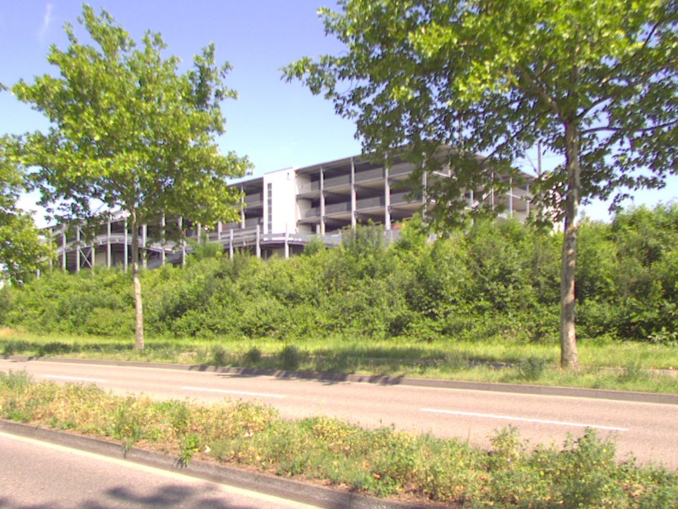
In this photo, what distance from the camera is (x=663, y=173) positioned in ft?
47.8

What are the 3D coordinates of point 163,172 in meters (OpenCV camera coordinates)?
(-6.15, -2.77, 22.92)

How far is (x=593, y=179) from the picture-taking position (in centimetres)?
1623

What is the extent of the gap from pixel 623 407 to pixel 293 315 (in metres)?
24.5

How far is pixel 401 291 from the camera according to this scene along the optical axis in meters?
33.0

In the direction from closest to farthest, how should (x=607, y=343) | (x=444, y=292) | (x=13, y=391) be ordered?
(x=13, y=391) → (x=607, y=343) → (x=444, y=292)

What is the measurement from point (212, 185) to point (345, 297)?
44.8ft

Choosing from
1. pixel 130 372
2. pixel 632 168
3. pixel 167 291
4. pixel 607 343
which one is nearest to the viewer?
pixel 632 168

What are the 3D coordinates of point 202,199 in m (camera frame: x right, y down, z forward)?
(-5.15, -1.99, 24.61)

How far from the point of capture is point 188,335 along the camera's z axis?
38.5m

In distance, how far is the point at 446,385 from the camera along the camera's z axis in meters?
13.3

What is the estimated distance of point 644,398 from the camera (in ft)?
36.1

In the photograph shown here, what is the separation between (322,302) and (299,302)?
1.51 m

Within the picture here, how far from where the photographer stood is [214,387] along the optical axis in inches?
562

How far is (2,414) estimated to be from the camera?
8644 millimetres

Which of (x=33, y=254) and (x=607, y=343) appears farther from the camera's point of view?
(x=33, y=254)

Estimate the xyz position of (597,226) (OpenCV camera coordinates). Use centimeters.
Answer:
(1177, -121, 3088)

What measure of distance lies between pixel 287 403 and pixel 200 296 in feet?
96.4

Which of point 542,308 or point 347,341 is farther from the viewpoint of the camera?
point 347,341

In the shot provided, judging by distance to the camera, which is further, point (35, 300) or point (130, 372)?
point (35, 300)

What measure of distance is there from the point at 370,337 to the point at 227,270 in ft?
58.1

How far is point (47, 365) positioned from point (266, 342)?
12.3 meters

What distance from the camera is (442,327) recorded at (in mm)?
28577
